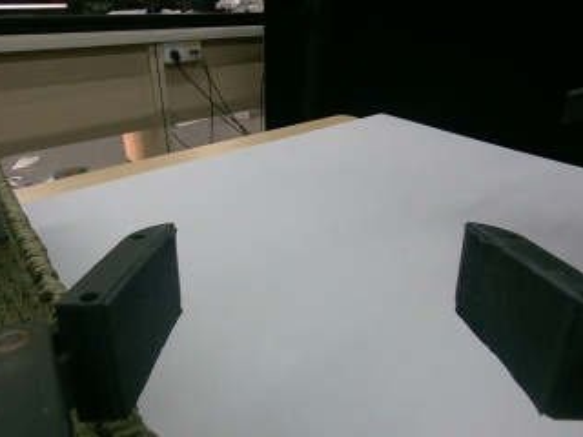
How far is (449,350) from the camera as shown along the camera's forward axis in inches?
10.08

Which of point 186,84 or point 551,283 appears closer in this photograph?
point 551,283

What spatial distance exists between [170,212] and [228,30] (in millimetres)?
1490

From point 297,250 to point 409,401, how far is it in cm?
16.0

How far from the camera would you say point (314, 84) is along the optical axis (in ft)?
4.92

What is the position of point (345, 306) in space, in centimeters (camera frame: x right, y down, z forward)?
(3.9, 6.4, 28.9)

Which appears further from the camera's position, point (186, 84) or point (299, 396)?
point (186, 84)

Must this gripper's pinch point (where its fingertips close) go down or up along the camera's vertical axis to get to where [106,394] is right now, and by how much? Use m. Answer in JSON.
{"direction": "down", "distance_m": 0.024}

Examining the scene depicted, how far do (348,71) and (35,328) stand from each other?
147.1 centimetres

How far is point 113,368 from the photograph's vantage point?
6.8 centimetres

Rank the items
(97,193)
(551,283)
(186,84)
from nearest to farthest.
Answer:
1. (551,283)
2. (97,193)
3. (186,84)

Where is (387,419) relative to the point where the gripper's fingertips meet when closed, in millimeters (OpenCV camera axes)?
(43, 101, 98)

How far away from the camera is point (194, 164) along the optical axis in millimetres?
513

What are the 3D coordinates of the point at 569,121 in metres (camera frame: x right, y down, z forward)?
(0.220, -0.077, 0.313)

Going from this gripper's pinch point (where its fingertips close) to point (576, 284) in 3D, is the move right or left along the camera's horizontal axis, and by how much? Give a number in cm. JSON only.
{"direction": "right", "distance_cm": 4.3}

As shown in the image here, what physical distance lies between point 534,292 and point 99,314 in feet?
0.26

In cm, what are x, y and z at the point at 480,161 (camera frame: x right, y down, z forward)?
(26.0, -7.9, 54.6)

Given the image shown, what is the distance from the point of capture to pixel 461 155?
564 millimetres

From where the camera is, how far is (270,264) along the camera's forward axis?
330 millimetres

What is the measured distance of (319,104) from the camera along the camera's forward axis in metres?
1.52

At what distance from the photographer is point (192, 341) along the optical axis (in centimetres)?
25.5

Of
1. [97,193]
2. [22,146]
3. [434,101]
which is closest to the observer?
[97,193]

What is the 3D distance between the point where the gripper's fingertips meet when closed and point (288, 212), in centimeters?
29.7

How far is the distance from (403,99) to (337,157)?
798mm

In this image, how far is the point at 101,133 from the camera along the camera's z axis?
60.38 inches

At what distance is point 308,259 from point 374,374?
0.12 meters
